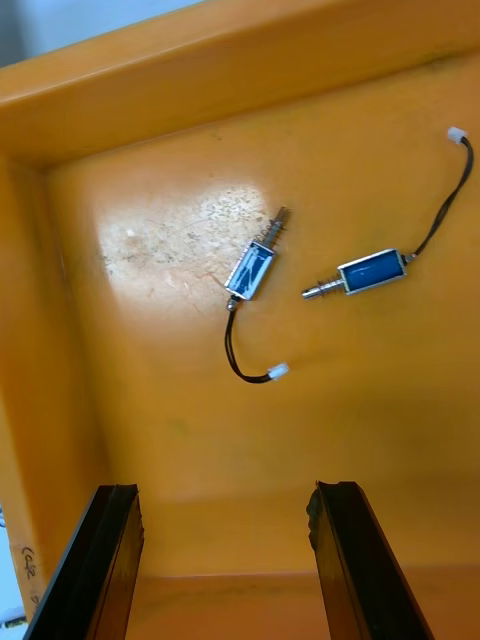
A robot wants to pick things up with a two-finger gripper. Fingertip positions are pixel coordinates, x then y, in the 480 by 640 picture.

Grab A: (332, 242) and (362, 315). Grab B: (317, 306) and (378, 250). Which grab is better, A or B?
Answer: A

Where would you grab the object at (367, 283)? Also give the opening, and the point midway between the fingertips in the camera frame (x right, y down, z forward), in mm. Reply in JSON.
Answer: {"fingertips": [[340, 243], [363, 310]], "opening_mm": 38, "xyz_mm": [64, -18, 208]}

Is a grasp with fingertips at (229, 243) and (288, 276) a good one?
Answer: Yes

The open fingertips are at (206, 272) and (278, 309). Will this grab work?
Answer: Yes

